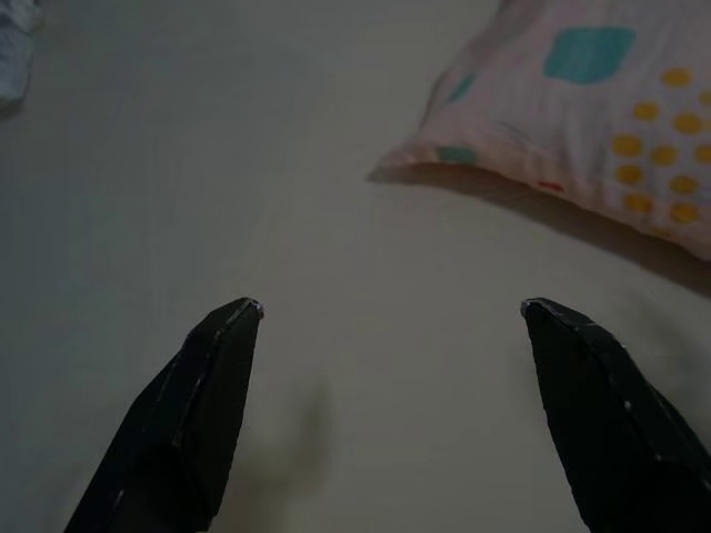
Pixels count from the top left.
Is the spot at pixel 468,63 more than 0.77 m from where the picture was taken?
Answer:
No.
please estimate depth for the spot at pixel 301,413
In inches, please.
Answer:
That's 13.0 in.
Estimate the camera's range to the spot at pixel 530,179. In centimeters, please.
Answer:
About 33.8 cm from the camera.
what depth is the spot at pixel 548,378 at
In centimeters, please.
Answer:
9.9 cm or so.
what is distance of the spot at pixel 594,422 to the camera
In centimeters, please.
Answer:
About 7.9 cm from the camera.
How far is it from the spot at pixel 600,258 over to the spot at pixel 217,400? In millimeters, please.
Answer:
I'd say 355 mm.
